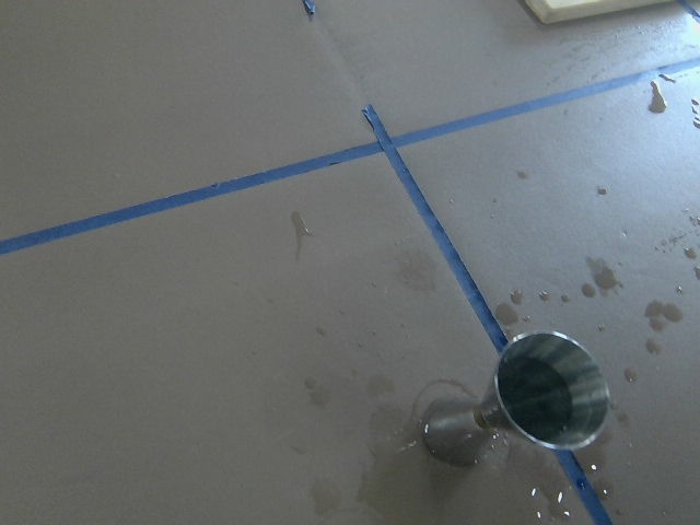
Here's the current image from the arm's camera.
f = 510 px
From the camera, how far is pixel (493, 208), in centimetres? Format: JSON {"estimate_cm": 38.3}
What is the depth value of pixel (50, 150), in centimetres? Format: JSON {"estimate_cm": 34.9}
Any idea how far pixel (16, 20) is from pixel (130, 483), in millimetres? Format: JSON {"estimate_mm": 366}
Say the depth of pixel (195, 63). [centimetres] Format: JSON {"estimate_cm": 40.3}
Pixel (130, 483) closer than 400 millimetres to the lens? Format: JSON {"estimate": true}
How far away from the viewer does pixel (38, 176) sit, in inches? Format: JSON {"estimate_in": 13.4}
